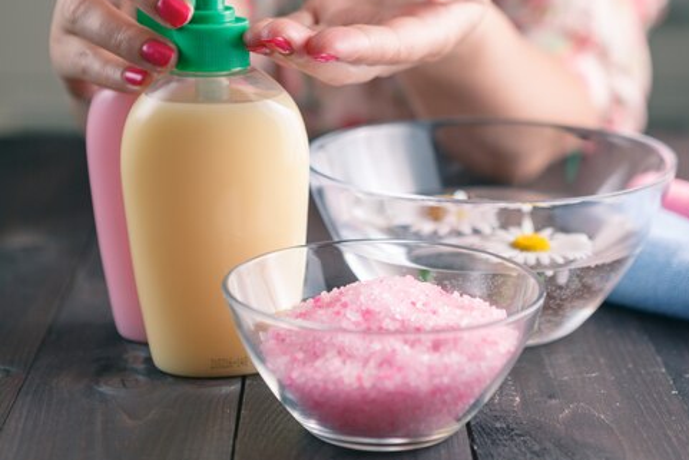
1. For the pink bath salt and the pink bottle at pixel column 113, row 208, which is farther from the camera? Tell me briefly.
The pink bottle, it's more distant.
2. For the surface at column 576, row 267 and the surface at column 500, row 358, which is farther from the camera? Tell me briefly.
The surface at column 576, row 267, it's more distant.
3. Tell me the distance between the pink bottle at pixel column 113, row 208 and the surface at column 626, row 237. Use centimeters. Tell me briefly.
~25.2 centimetres
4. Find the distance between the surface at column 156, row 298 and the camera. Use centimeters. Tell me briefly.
Somewhere near 88.4 centimetres.
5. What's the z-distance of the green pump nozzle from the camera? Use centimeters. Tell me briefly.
86.0 centimetres from the camera.
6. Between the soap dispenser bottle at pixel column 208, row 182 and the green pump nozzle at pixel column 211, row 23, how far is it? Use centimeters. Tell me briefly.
Around 7.1 centimetres, point to point.
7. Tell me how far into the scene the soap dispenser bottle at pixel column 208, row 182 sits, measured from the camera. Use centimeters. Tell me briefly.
85.7 centimetres or so.
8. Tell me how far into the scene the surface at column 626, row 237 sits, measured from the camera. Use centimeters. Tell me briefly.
Around 96.1 centimetres.
